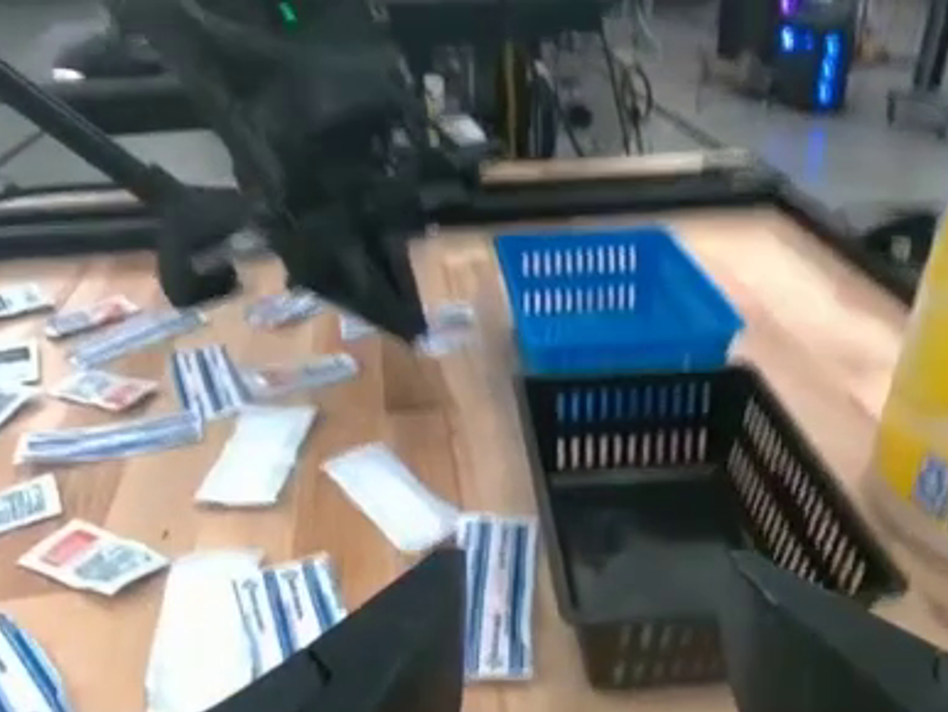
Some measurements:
[request] Hauling the plain white packet at 411,514 over to the blue-striped strip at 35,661, which side of the plain white packet at 411,514 is the leading side, left or right? Answer in JSON.
[reply] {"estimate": "left"}
[request] To look directly at the blue-striped strip, should a person facing the camera head-on turn left or right? Answer in JSON.
[reply] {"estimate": "right"}
[request] Scanning this photo from bottom to top, which of the blue-striped strip or the plain white packet at 411,514 do you reach last? Answer in JSON.
[reply] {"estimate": "the plain white packet"}
[request] If each half of the frame held a separate inventory, which half's inventory, left or right, would contain the black tray at 679,470? Answer in JSON.
[reply] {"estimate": "right"}
